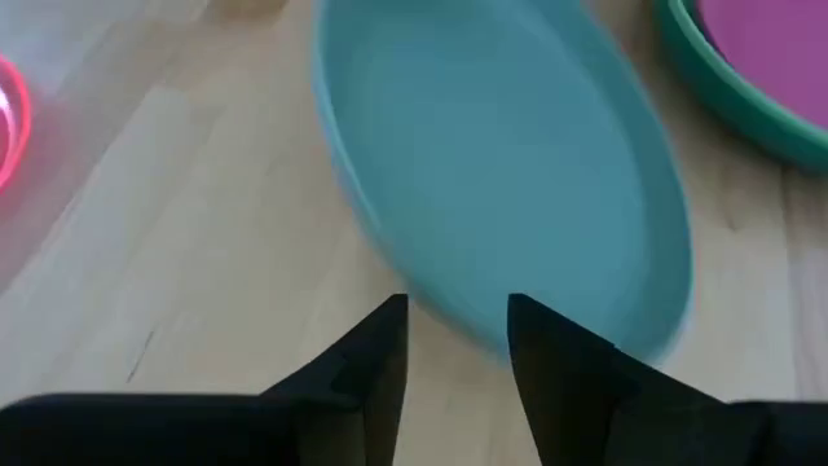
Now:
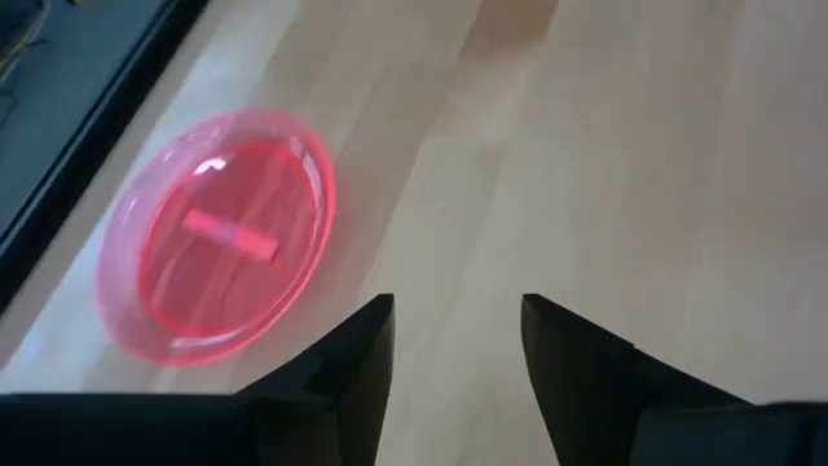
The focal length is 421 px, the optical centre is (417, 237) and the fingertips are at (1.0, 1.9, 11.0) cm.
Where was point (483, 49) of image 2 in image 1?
[221, 15]
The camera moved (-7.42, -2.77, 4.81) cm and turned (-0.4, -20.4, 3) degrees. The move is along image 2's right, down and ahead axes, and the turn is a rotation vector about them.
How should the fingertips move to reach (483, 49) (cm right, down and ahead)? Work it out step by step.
In image 1: (221, 15)
Lens distortion: small
Without the rotation = (221, 15) rotated by (0.4, 20.4, -3) degrees = (373, 38)
Shift in x = 373 - 483 = -110 px
Pixels from centre = 373 - 417 = -44 px
Depth = (focal length * move right - pixels from centre * move ahead) / shift = (421 * (-7.42) - (-44) * 4.81) / (-110) = (-3123.82 - (-211.64)) / (-110) = -2912.18 / (-110) = 26.5 cm
Right of the camera = (x - centre x) * depth / focal length = (483 - 417) * 26.5 / 421 = 4.2 cm
Down from the camera = (y - centre y) * depth / focal length = (49 - 237) * 26.5 / 421 = -11.8 cm
Offset = (right, down, depth) - fingertips = (4.2, -11.8, 26.5) - (1.0, 1.9, 11.0) = (3.2, -13.7, 15.5) cm
Would the fingertips close on that exact spot? no
